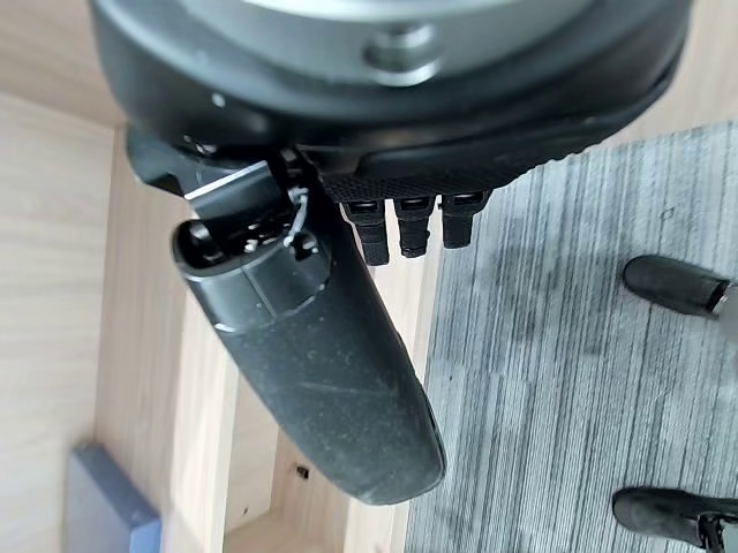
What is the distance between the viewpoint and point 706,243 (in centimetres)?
48.0

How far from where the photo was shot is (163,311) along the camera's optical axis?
1.311ft

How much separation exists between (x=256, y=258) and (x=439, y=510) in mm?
788

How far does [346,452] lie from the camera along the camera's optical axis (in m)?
0.075

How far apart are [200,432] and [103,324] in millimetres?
275

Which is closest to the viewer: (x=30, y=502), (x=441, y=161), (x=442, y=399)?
(x=441, y=161)

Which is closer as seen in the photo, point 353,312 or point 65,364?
point 353,312

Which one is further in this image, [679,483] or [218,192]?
[679,483]

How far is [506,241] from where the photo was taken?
62.0cm

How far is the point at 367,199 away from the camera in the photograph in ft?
0.265

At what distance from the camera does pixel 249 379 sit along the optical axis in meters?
0.067

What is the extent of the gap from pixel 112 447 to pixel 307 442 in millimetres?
560

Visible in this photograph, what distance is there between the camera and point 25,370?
17.80 inches

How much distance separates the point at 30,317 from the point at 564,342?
76.8 cm

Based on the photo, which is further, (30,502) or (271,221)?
(30,502)

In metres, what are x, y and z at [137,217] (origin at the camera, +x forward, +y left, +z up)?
(0.438, 0.287, 0.088)

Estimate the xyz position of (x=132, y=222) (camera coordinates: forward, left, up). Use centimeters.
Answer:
(45.0, 30.2, 8.3)

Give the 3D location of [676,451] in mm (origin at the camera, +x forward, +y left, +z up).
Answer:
(495, -442, -234)

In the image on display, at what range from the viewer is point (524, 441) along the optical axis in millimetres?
604

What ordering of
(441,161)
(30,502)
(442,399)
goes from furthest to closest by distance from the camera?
(442,399), (30,502), (441,161)

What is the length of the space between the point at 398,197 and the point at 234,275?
0.137 ft

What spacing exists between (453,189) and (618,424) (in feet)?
2.061

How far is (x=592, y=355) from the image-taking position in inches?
21.68
